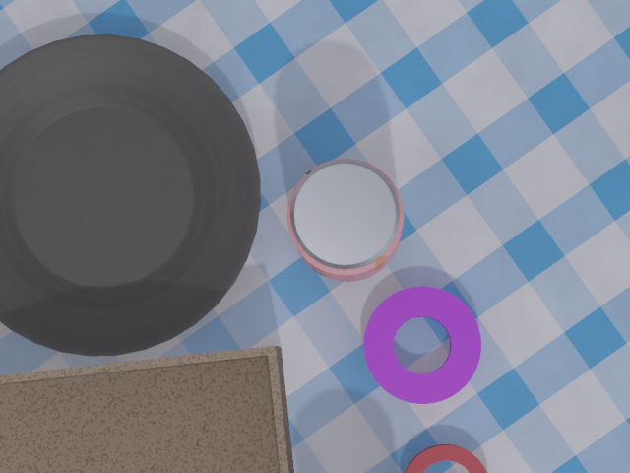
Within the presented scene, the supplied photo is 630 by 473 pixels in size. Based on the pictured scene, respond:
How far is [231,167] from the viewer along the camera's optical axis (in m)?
1.278

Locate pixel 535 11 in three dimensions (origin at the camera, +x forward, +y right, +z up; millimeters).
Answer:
(1295, 126, 128)

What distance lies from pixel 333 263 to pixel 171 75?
0.172m

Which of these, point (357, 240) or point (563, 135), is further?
point (563, 135)

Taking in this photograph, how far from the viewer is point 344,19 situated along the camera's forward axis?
1297mm

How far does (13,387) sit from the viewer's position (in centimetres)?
128.7

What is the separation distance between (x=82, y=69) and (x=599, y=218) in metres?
0.304

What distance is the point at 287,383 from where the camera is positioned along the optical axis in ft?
4.219

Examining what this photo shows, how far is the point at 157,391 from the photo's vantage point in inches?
50.57

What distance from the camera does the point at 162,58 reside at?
1.278 metres

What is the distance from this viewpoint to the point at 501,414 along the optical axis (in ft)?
4.206

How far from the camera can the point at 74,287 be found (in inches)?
50.67

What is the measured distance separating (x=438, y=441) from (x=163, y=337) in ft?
0.542

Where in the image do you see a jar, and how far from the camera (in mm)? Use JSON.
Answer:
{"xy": [346, 219], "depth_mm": 1178}

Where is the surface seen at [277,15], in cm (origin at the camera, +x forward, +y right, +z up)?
(129.8, -2.2, 12.6)

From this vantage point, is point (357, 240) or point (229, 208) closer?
point (357, 240)
